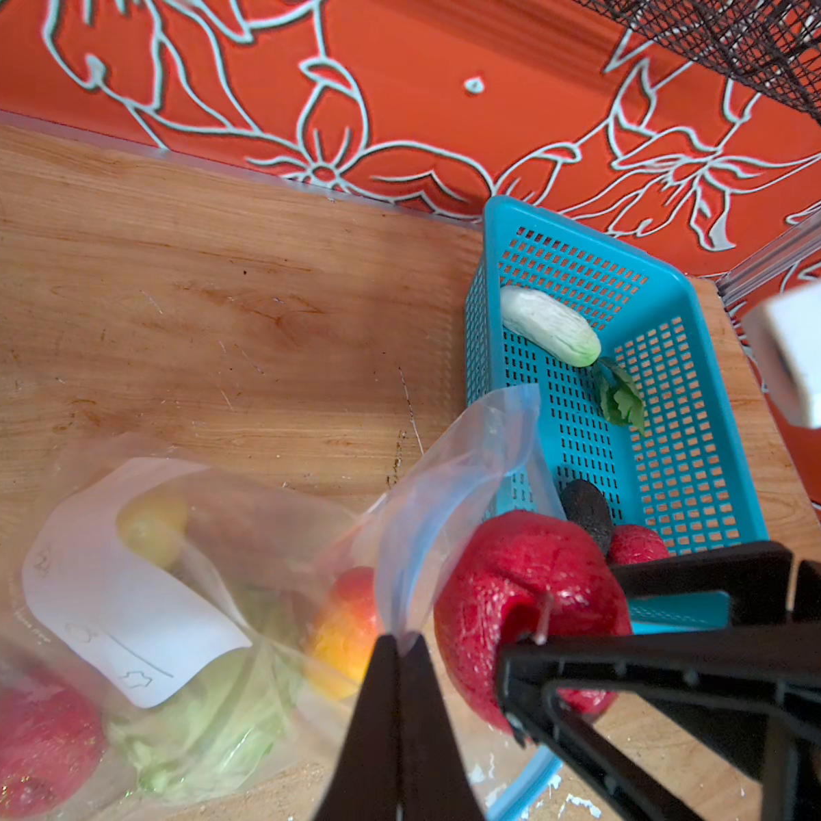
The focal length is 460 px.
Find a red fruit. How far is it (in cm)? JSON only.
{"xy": [533, 559], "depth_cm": 13.4}
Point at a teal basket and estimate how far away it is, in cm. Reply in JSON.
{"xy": [674, 483], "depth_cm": 46.0}
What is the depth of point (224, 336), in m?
0.392
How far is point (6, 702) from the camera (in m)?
0.237
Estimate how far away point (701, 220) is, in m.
0.654
